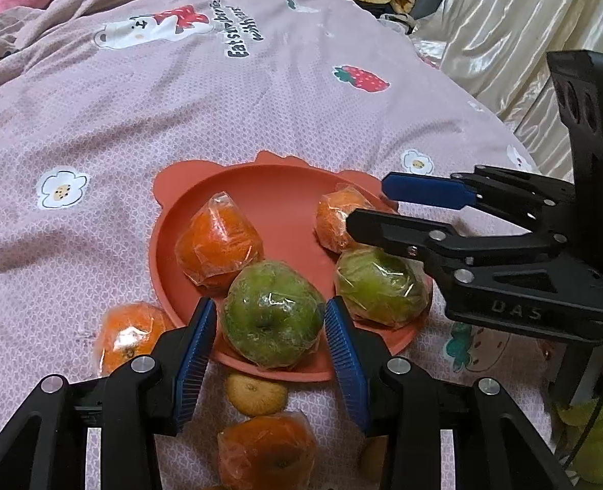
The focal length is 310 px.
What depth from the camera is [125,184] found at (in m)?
0.162

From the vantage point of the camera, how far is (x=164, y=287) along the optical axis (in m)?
0.125

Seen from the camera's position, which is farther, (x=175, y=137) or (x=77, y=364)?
(x=175, y=137)

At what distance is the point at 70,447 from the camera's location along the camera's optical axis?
4.7cm

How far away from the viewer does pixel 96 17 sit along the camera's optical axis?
0.894 ft

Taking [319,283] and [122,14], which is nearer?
[319,283]

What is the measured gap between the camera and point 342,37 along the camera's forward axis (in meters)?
0.407

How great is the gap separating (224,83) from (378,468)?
29.6cm

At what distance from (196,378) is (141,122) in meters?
0.175

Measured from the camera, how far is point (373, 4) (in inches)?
48.47

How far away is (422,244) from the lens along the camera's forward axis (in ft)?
0.422

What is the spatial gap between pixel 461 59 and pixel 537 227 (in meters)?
1.356

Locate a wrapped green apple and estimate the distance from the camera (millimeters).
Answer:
(273, 313), 116 millimeters

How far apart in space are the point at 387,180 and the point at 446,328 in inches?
3.98

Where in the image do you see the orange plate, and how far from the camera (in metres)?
(269, 190), 0.191 metres

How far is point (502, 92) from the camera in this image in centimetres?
109.8

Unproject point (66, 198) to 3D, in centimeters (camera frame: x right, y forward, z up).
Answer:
(-13.4, 14.2, 2.6)

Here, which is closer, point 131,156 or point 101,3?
point 131,156

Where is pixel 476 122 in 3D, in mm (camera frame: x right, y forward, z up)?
(246, 362, 164)
